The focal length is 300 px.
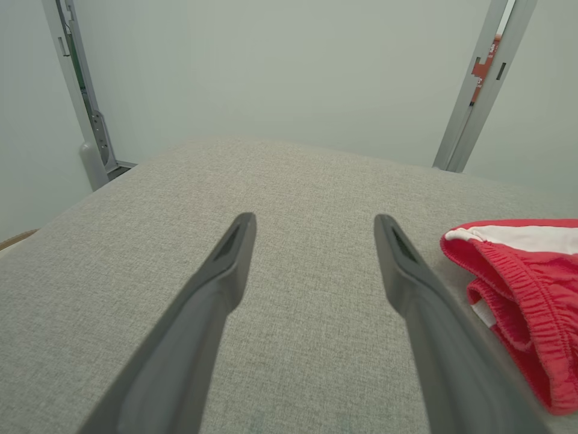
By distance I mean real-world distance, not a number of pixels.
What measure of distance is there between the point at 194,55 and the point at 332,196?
0.634m

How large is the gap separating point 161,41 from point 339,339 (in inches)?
33.16

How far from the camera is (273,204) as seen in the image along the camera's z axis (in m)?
0.319

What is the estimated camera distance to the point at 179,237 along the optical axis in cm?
27.8

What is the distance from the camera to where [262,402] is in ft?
0.575

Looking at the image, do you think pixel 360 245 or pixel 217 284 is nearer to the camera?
pixel 217 284

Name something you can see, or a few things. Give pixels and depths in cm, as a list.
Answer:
- metal post (469, 88): 61.5 cm

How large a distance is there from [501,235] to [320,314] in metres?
0.162

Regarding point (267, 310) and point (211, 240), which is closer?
point (267, 310)

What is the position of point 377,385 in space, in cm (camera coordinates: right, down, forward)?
(5.5, 10.4, 18.0)

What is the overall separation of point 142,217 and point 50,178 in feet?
1.627

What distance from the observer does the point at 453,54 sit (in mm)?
588

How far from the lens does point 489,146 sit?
670 millimetres

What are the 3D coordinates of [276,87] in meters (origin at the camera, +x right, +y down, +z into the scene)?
(-0.029, -0.327, 0.731)

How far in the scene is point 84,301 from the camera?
22.5 cm

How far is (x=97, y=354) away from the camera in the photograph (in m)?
0.195

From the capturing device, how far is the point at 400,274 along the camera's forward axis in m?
0.080

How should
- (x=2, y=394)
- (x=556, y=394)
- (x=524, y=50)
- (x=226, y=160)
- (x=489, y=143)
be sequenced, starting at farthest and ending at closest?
(x=489, y=143) → (x=524, y=50) → (x=226, y=160) → (x=2, y=394) → (x=556, y=394)
